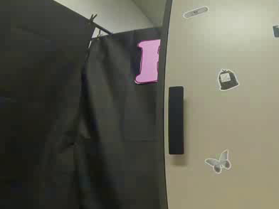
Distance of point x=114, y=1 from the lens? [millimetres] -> I'd estimate 2352 mm.
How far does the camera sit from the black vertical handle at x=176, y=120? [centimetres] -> Approximately 42.5 cm.
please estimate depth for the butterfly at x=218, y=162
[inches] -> Close to 15.1 in.
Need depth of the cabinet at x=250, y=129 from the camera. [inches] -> The camera is 14.7 in from the cabinet at x=250, y=129.
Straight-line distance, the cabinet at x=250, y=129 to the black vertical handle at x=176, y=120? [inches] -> That's roughly 5.4 in.
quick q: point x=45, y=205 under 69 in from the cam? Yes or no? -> yes
